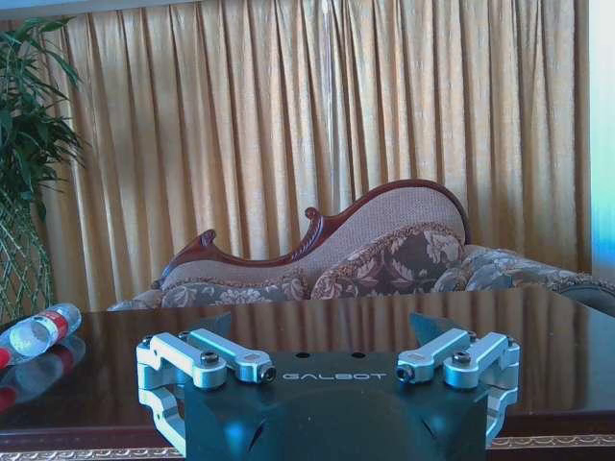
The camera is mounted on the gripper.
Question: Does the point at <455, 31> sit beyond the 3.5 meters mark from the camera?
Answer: no

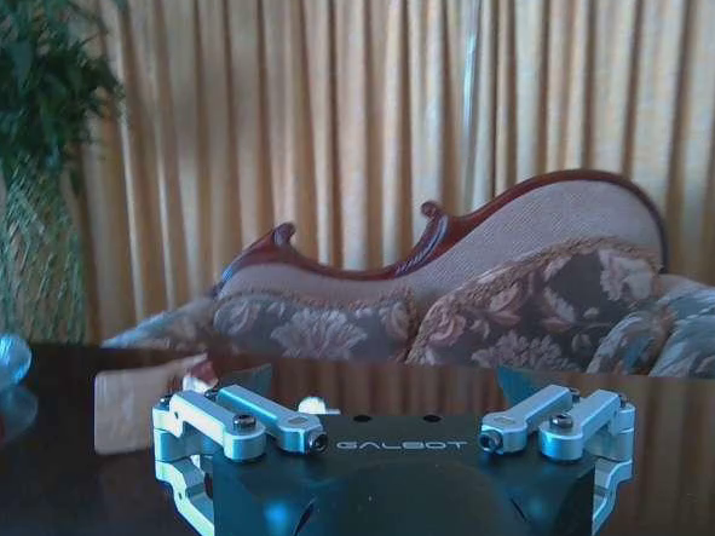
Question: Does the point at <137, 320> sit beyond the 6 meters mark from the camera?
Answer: no

